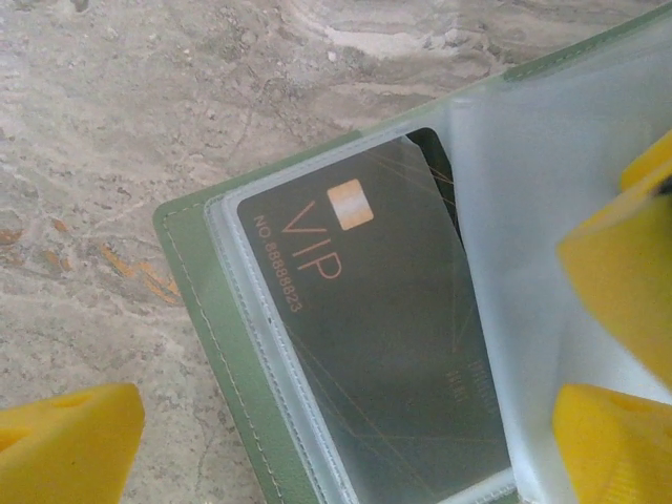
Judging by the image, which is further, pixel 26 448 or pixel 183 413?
pixel 183 413

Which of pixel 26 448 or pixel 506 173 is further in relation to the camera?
pixel 506 173

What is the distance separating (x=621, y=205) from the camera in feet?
0.18

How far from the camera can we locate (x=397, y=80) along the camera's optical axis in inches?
4.56

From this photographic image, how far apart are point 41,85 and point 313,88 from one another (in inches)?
3.02

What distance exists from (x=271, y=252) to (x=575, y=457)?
0.265 feet

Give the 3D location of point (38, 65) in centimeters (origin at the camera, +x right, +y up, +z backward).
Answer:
(-8.6, 5.3, -11.5)

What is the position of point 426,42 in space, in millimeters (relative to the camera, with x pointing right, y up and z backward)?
(24, 60, -117)

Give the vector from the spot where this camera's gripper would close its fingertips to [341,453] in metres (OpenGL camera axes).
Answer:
(-0.001, -0.013, -0.005)

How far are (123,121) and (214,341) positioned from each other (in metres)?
0.07

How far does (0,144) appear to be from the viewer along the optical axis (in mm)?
113

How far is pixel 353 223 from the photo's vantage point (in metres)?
0.10

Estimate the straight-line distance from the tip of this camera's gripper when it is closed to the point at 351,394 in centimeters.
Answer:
0.6

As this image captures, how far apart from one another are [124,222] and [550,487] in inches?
5.08

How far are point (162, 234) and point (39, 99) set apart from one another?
5.7cm

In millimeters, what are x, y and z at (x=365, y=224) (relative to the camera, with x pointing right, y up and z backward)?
(6, 7, -102)

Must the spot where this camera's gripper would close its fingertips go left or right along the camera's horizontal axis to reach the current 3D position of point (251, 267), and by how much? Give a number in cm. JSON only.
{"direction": "left", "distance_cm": 2.3}

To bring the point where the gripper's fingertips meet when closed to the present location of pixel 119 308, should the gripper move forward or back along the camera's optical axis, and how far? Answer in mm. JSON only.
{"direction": "forward", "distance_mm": 17}

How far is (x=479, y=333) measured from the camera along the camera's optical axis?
10.1cm

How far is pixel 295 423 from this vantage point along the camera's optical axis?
10.1cm

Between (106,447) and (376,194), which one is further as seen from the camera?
(376,194)

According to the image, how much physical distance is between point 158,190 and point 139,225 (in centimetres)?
1.1

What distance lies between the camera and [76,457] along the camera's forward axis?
7.3 centimetres

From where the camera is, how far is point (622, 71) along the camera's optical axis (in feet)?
0.37

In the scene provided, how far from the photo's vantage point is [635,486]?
69 mm
